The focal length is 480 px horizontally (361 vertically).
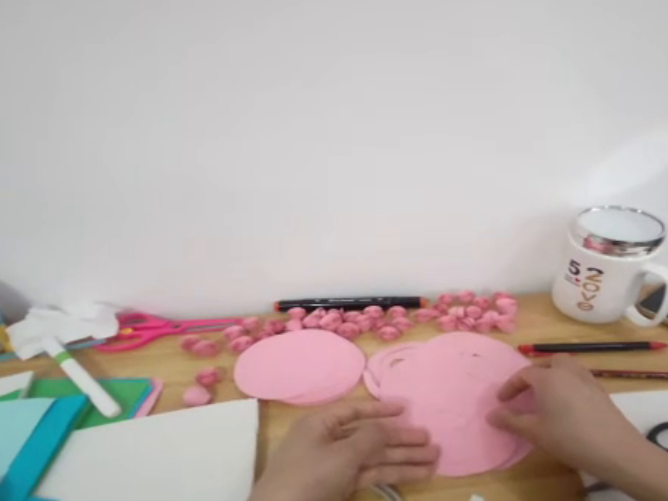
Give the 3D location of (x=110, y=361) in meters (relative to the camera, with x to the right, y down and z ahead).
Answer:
(-0.193, 0.130, 0.477)

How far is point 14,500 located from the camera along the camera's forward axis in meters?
0.350

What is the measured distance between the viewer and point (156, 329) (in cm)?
50.0

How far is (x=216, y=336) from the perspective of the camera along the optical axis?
1.571 feet

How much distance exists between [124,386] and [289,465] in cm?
22.0

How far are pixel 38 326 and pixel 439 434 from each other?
1.225 feet

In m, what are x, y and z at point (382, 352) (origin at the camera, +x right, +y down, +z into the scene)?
(0.047, 0.122, 0.439)

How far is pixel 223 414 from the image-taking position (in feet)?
1.291

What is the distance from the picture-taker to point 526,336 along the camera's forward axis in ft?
1.432

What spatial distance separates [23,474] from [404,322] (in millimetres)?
305

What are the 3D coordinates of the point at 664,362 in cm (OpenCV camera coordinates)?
(28.8, 13.1, 38.6)

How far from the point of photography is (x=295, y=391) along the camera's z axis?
41.2cm

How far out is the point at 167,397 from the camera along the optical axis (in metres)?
0.431

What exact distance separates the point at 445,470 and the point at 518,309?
206mm

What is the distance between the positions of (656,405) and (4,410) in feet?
1.640

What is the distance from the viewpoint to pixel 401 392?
396 mm

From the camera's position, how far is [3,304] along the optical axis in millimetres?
502
